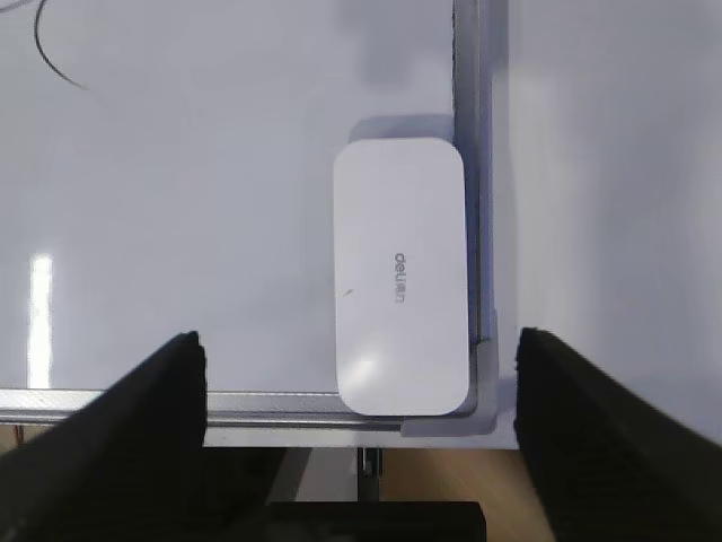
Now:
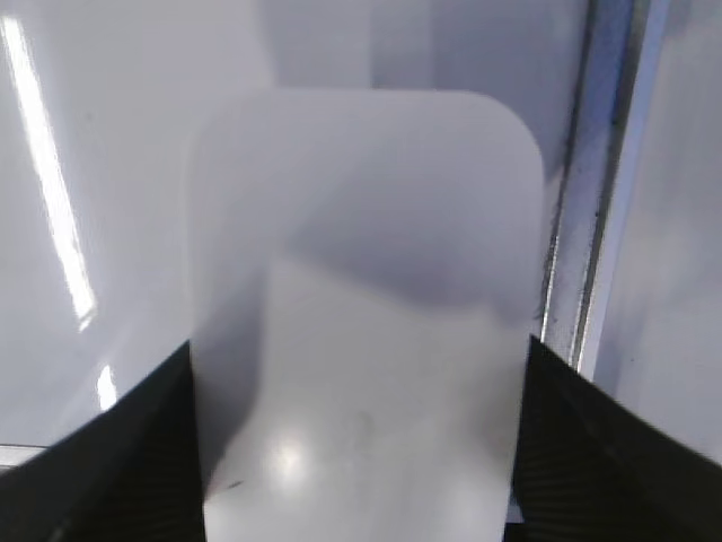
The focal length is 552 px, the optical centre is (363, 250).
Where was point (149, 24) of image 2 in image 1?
[220, 118]
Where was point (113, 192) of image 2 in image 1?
[181, 214]
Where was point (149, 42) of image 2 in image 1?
[218, 127]
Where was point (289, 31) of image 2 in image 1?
[295, 120]
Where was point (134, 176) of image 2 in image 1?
[196, 204]
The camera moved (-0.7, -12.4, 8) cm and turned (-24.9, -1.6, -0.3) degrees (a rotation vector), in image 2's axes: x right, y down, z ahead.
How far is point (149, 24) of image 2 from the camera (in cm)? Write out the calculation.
Same point in image 1: (220, 118)
Lens distortion: small
With the camera's turn undone = (220, 118) rotated by (24.9, 1.6, 0.3) degrees = (206, -185)
Parallax in y = -185 - 24 = -209 px
Pixels from centre = -185 - 250 = -435 px
Depth = (focal length * move down - pixels from centre * move ahead) / parallax = (552 * (-12.4) - (-435) * 8) / (-209) = (-6844.8 - (-3480)) / (-209) = -3364.8 / (-209) = 16.1 cm
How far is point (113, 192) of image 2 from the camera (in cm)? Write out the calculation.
Same point in image 1: (181, 214)
Lens distortion: small
With the camera's turn undone = (181, 214) rotated by (24.9, 1.6, 0.3) degrees = (176, -51)
Parallax in y = -51 - 192 = -243 px
Pixels from centre = -51 - 250 = -301 px
Depth = (focal length * move down - pixels from centre * move ahead) / parallax = (552 * (-12.4) - (-301) * 8) / (-243) = (-6844.8 - (-2408)) / (-243) = -4436.8 / (-243) = 18.3 cm
